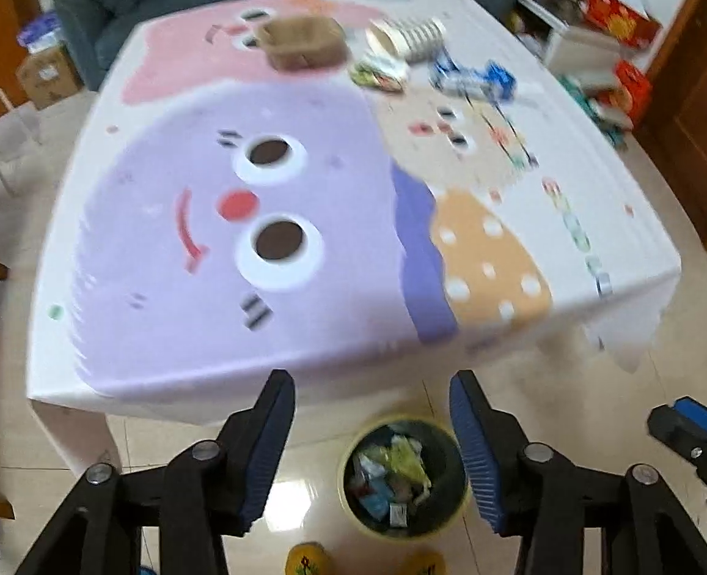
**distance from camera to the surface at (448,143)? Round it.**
~34 centimetres

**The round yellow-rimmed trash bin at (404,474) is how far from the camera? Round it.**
~73 centimetres

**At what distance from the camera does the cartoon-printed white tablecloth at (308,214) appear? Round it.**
~30 centimetres

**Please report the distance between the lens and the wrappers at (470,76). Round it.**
~36 centimetres

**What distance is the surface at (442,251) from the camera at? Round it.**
~29 centimetres

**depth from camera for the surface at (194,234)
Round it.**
~28 centimetres

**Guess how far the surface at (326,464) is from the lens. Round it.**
~80 centimetres

